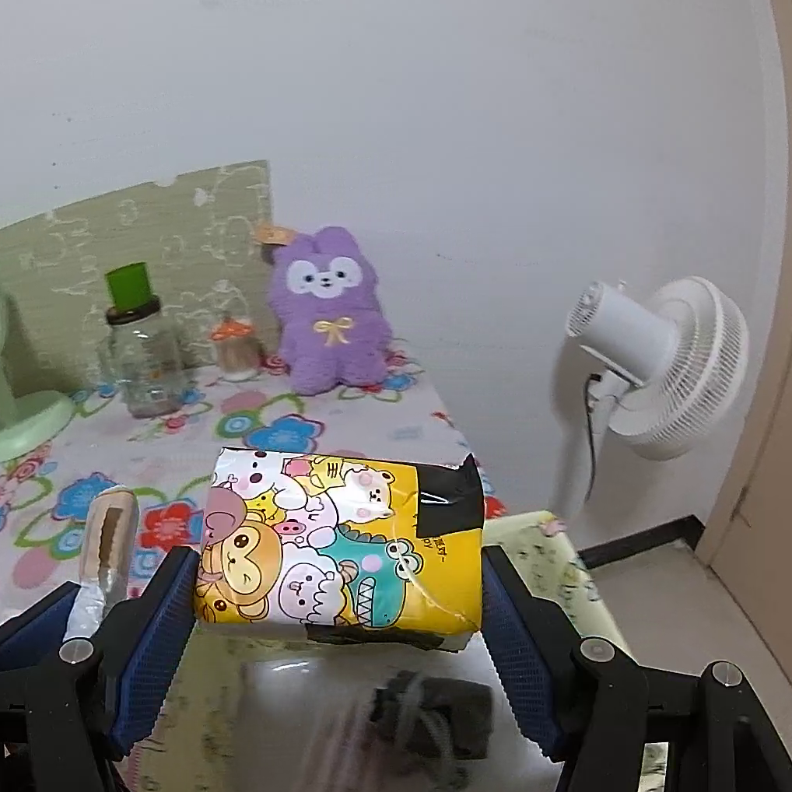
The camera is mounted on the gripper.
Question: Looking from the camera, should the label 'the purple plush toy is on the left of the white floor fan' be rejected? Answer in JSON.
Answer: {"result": "no"}

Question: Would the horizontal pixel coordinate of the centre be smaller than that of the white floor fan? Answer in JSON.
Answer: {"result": "yes"}

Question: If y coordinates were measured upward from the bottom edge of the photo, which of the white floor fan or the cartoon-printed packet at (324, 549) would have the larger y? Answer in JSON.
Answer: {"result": "the white floor fan"}

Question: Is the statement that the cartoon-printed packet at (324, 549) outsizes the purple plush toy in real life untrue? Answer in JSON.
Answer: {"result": "yes"}

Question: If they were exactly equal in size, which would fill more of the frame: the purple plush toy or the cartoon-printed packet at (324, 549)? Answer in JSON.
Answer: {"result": "the cartoon-printed packet"}

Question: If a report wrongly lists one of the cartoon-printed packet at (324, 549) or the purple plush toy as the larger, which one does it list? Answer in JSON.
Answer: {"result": "the cartoon-printed packet"}

